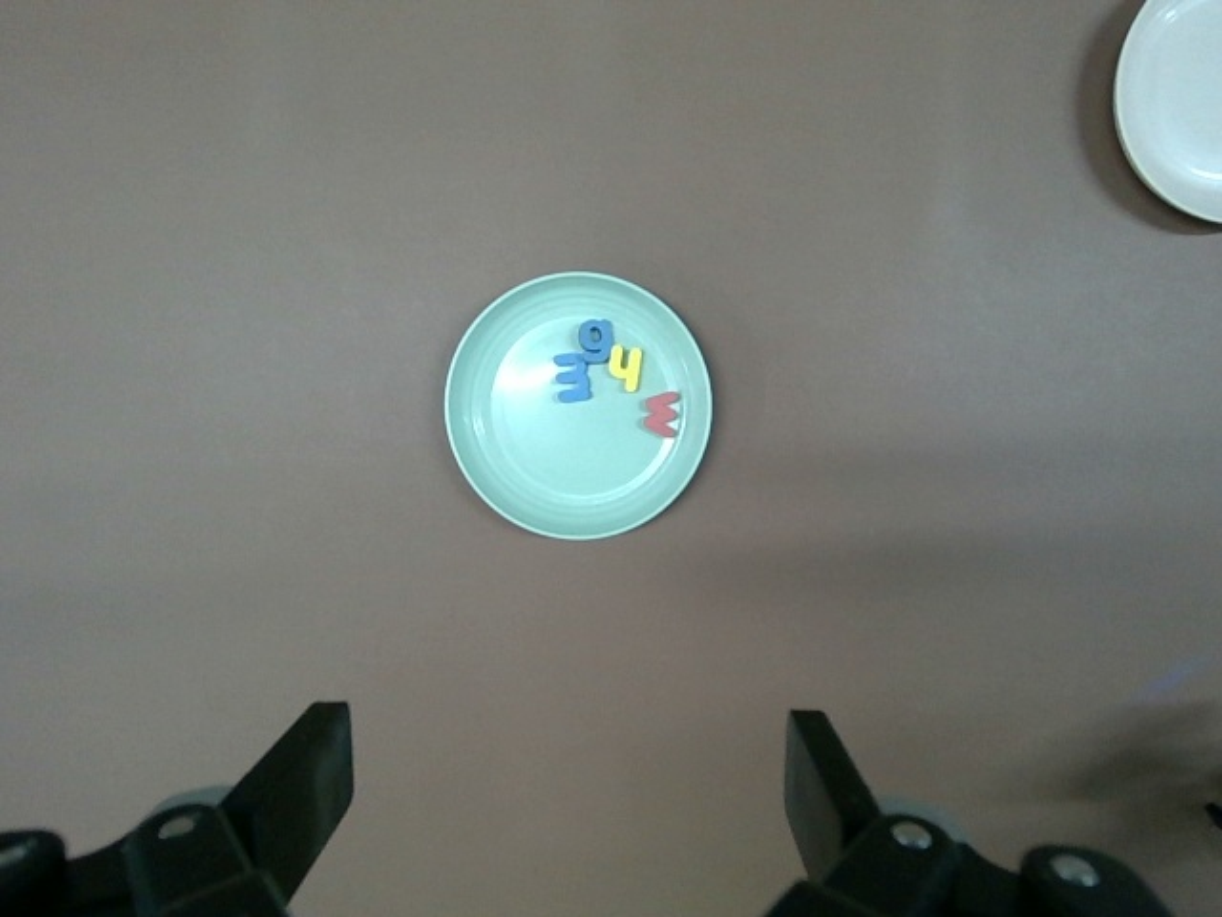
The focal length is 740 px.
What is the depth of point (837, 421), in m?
0.578
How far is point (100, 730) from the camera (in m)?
0.610
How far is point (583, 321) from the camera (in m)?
0.567
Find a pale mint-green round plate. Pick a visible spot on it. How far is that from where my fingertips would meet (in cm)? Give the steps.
Where the fingertips would meet: pixel (570, 746), depth ≈ 16.4 cm
Pale mint-green round plate: pixel (569, 469), depth ≈ 57.7 cm
Forward = object depth - fingertip depth = 57.7 - 16.4 = 41.3 cm
Right of the fingertips ≈ -2.6 cm
Down from the fingertips ≈ -6.0 cm
Straight-line distance = √(forward² + right² + down²) = √(41.3² + (-2.6)² + (-6.0)²) = 41.8 cm
